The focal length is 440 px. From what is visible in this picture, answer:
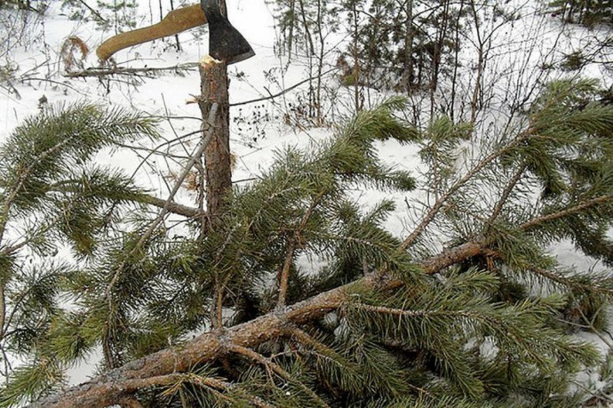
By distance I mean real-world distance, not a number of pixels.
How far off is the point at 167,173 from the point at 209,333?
6.77 ft

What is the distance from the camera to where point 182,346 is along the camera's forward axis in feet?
3.17

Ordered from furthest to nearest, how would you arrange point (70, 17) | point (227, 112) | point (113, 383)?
point (70, 17) > point (227, 112) > point (113, 383)

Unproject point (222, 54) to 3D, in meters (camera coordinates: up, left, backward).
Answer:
(0.49, 0.28, -1.47)

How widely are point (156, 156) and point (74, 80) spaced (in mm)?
2013

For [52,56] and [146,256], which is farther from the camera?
[52,56]

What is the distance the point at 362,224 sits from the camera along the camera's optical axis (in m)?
1.17

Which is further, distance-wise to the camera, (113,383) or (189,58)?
(189,58)

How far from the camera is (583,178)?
1.29 metres

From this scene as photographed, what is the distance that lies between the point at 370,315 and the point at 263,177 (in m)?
0.45

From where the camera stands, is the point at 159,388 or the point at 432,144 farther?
the point at 432,144

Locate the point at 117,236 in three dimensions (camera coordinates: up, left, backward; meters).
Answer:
(-0.09, 0.55, -1.29)

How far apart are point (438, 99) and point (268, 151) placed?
1.75 m

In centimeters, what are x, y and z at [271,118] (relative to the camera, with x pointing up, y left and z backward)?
(80, 33, -417)

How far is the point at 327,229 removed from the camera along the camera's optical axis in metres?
1.17

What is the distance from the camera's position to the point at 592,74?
4090 mm

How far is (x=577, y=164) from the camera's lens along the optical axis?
1.26 metres

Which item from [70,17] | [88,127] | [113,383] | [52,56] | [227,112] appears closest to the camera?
[113,383]

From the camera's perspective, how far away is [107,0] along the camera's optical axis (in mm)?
6797

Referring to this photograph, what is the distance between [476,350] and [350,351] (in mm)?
365

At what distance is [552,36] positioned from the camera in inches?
190

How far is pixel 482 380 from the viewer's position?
1101mm

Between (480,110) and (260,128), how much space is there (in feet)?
6.05
